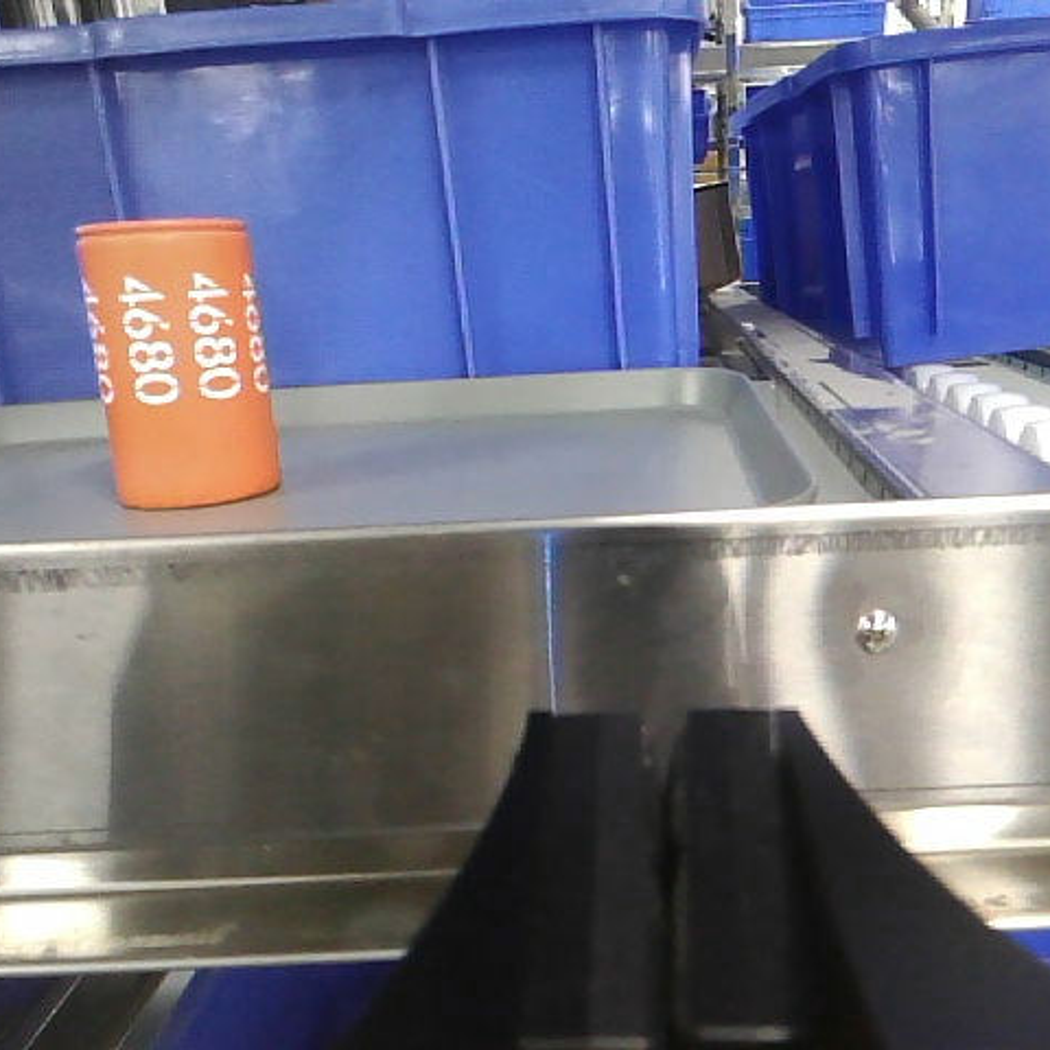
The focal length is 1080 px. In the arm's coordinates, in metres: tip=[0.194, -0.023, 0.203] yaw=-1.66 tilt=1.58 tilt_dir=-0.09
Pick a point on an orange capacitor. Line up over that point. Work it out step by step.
Orange capacitor: at (176, 362)
Spot straight below the gripper: (651, 760)
Gap right in the picture ≈ -0.137 m
Gap up in the picture ≈ 0.210 m
Picture right, in the arm's axes = (cos(yaw), sin(yaw)) = (cos(-1.66), sin(-1.66)) = (-0.089, -0.996)
Picture up, in the arm's axes = (-sin(yaw), cos(yaw)) = (0.996, -0.089)
Move = gap right * picture right + gap up * picture up = -0.137 * (-0.089, -0.996) + 0.210 * (0.996, -0.089) = (0.221, 0.118) m
Target = tip + move = (0.194, -0.023) + (0.221, 0.118) = (0.415, 0.095) m
Distance to move = sqrt(0.221^2 + 0.118^2) = 0.251 m
Lined up before moving (within 0.02 m)? 0.251 >= 0.02, so no
